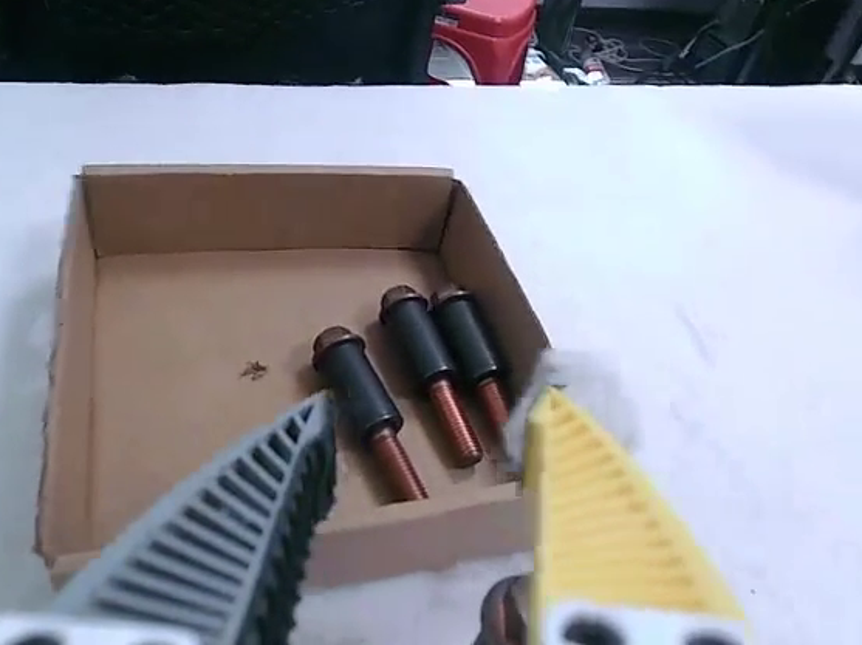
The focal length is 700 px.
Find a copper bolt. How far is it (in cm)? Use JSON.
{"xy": [457, 429], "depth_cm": 24.5}
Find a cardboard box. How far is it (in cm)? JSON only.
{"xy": [203, 273], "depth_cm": 29.1}
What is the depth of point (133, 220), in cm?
27.2
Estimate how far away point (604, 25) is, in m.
2.066
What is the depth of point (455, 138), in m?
0.414
